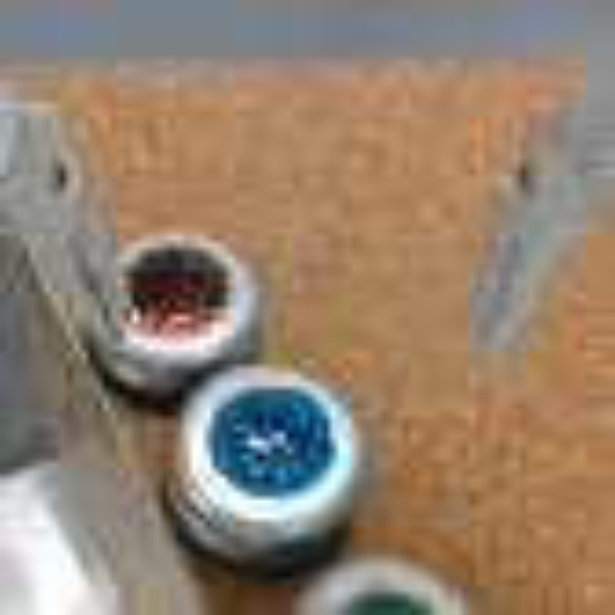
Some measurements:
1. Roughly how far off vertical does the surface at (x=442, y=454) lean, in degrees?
Roughly 90 deg.
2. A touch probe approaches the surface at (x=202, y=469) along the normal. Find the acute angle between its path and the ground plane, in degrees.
Roughly 75 deg.
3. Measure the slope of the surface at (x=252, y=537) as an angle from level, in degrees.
Roughly 73 deg.
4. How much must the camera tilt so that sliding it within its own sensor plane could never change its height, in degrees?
Roughly 38 deg.
